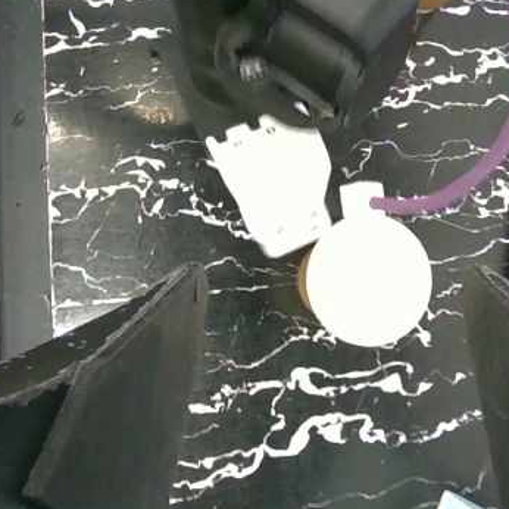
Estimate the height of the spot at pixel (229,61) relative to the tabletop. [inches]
7.6
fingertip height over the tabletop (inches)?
12.6
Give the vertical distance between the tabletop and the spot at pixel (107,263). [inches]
0.0
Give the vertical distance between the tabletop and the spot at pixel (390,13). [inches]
10.7
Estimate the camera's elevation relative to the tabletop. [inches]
18.3
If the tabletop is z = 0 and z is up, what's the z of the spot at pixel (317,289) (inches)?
3.7
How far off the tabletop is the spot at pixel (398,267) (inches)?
3.7
